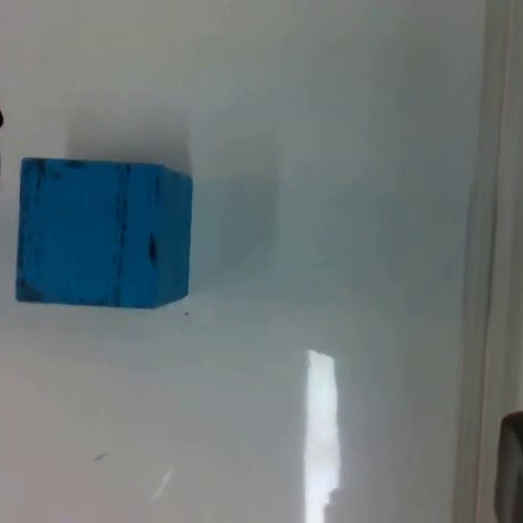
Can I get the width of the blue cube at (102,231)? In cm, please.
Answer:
6.5 cm
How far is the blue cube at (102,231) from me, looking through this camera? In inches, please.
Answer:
9.1 in
